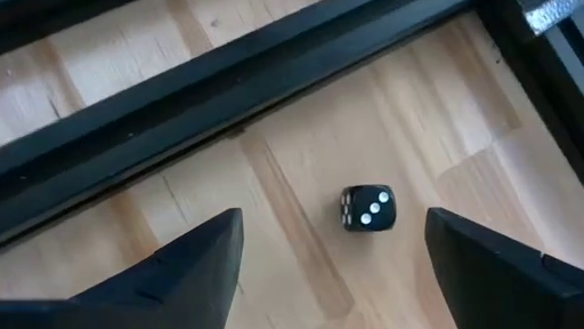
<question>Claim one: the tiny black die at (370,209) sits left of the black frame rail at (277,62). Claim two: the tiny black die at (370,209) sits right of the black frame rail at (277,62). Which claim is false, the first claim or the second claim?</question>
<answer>the first claim</answer>
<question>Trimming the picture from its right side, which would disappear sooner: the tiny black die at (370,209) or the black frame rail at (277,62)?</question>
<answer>the tiny black die</answer>
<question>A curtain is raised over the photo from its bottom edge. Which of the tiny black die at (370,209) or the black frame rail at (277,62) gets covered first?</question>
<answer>the tiny black die</answer>
